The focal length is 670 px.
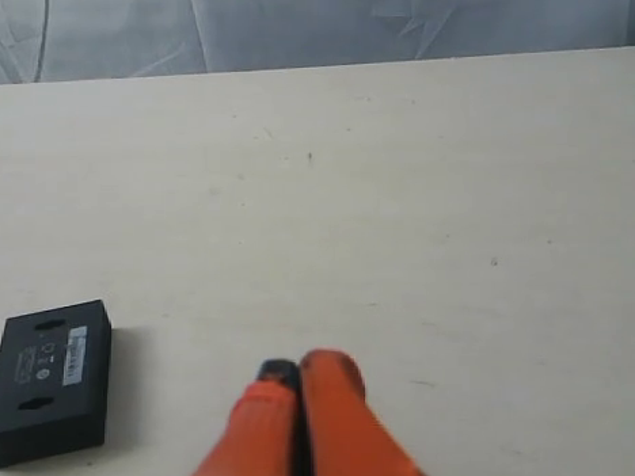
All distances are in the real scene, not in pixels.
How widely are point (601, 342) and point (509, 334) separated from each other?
4.5 centimetres

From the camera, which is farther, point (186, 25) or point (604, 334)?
point (186, 25)

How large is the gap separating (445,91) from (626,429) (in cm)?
36.7

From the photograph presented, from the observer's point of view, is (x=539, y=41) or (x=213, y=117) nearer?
(x=213, y=117)

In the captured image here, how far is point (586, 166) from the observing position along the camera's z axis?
1.593 feet

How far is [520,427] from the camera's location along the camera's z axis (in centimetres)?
31.7

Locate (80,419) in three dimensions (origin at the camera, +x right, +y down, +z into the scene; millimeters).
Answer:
(-112, 86, 315)

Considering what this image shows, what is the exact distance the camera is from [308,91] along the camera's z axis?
0.636m

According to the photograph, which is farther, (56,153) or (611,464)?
(56,153)

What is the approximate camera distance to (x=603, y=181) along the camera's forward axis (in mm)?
470

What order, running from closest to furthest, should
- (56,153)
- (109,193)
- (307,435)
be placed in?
(307,435) → (109,193) → (56,153)

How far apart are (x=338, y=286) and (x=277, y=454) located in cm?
32.2

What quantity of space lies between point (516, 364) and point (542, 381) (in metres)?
0.015

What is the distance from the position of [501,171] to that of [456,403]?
21.6 centimetres

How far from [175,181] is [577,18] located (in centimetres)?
47.5

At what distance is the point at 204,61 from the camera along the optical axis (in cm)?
81.3

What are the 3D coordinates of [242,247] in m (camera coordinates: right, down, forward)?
(-0.051, 0.006, 0.448)

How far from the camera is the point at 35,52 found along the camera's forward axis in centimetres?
84.2

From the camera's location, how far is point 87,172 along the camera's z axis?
55.0 cm

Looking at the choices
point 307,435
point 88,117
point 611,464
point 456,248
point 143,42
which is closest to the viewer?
point 307,435

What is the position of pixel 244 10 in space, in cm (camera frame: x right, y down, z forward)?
(-8.4, -26.2, 76.6)

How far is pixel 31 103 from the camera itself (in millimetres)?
680

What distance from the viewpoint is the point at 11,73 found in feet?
2.845
